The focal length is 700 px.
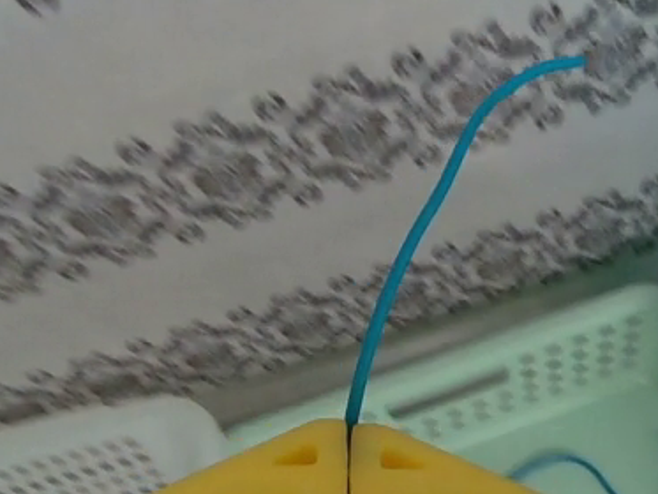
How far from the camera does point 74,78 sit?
0.257 metres

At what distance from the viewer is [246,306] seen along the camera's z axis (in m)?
0.384

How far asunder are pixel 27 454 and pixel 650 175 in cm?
36.8

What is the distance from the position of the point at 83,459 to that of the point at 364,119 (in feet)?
0.797

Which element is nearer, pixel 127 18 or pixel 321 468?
pixel 321 468

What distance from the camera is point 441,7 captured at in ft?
0.865

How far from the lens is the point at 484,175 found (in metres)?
0.341

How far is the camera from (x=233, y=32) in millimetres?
255

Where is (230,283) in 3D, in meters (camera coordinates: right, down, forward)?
(-0.051, 0.019, 0.367)

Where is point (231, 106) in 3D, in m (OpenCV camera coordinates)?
(-0.039, -0.057, 0.280)

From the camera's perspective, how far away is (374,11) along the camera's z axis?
0.851 feet

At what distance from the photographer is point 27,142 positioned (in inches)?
10.81

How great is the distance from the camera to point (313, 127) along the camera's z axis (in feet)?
0.976

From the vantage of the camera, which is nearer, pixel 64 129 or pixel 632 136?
pixel 64 129

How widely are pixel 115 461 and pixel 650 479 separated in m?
0.289

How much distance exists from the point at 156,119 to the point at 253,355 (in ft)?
0.616

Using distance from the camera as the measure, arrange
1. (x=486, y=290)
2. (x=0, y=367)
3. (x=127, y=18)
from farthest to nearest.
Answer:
(x=486, y=290), (x=0, y=367), (x=127, y=18)

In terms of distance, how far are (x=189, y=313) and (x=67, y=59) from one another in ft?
0.549

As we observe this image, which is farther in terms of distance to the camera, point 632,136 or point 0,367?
point 0,367

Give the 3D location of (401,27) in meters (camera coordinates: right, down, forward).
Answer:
(0.028, -0.086, 0.267)

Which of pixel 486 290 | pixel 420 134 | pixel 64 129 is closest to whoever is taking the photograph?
pixel 64 129

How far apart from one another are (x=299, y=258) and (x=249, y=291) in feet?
0.115

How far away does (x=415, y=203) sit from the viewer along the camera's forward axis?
1.139ft
